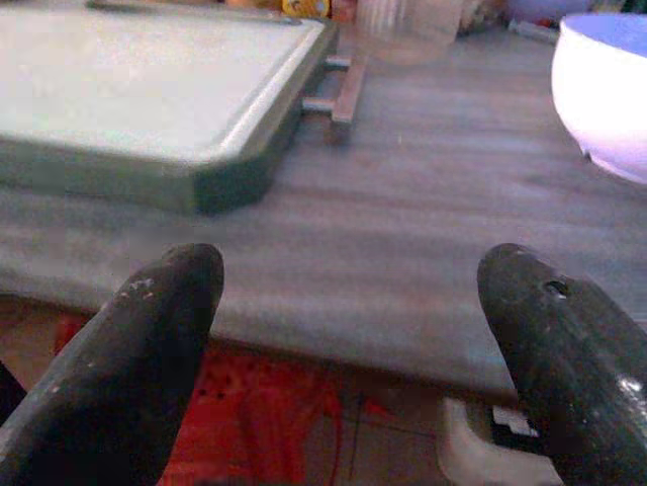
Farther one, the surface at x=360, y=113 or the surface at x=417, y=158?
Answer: It's the surface at x=360, y=113.
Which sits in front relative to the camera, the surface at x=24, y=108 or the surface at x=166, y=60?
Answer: Going with the surface at x=24, y=108.
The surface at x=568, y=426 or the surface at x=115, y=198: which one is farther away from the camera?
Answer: The surface at x=115, y=198 is more distant.
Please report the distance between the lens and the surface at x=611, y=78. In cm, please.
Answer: Somewhere near 19 cm.
